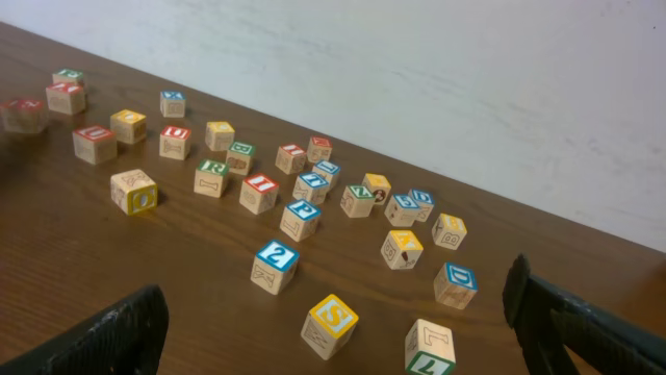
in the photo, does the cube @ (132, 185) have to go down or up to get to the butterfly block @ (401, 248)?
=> Down.
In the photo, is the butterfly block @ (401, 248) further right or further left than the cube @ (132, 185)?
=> Right.
